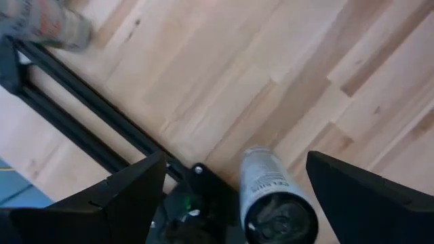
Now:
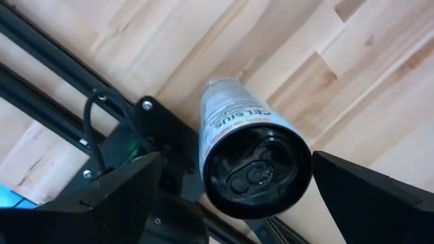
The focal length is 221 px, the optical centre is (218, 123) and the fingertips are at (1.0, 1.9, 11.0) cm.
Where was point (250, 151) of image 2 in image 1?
[275, 209]
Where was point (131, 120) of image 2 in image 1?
[187, 182]
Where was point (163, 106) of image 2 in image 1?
[210, 170]
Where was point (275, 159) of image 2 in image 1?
[292, 216]
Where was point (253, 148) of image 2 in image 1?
[277, 208]
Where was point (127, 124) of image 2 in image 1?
[184, 184]
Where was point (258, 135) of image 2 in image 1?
[280, 199]
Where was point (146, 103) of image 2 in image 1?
[197, 168]
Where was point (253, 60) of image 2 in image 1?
[279, 132]
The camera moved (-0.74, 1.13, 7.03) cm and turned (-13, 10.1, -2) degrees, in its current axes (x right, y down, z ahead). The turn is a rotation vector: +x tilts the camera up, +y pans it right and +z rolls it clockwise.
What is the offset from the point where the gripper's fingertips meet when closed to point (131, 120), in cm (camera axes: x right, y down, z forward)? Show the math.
In image 1: (187, 182)
Lens distortion: small
Corrected for the turn = (187, 182) rotated by (13, -10.1, 2) degrees = (146, 130)
Parallax in x = 146 - 131 = 15 px
Pixels from centre = 146 - 218 = -72 px
Depth = (focal length · move right - pixels from centre · move ahead) / parallax = (221 · (-0.74) - (-72) · 7.03) / 15 = (-163.54 - (-506.16)) / 15 = 342.62 / 15 = 22.8 cm
Right of the camera = (x - centre x) · depth / focal length = (131 - 218) · 22.8 / 221 = -9.0 cm
Down from the camera = (y - centre y) · depth / focal length = (120 - 123) · 22.8 / 221 = -0.3 cm
Offset = (right, down, depth) - fingertips = (-9.0, -0.3, 22.8) - (1.0, 1.9, 11.0) = (-10.0, -2.2, 11.8) cm
Is that point where the fingertips would close? no
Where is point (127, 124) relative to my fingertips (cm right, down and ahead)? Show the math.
In image 1: (184, 184)
Lens distortion: small
Corrected for the turn = (184, 184) rotated by (13, -10.1, 2) degrees = (143, 132)
Parallax in x = 143 - 127 = 16 px
Pixels from centre = 143 - 218 = -75 px
Depth = (focal length · move right - pixels from centre · move ahead) / parallax = (221 · (-0.74) - (-75) · 7.03) / 16 = (-163.54 - (-527.25)) / 16 = 363.71 / 16 = 22.7 cm
Right of the camera ≈ -9.5 cm
Down from the camera ≈ 0.0 cm
Offset = (right, down, depth) - fingertips = (-9.5, 0.0, 22.7) - (1.0, 1.9, 11.0) = (-10.5, -1.9, 11.7) cm
Is that point where the fingertips would close? no
